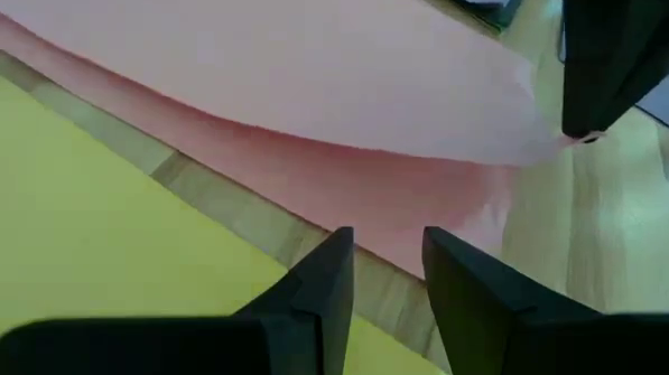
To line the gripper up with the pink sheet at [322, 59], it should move 1 in left and 2 in up.
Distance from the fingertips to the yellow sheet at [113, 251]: 4 in.
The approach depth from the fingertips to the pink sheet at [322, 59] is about 6 in.
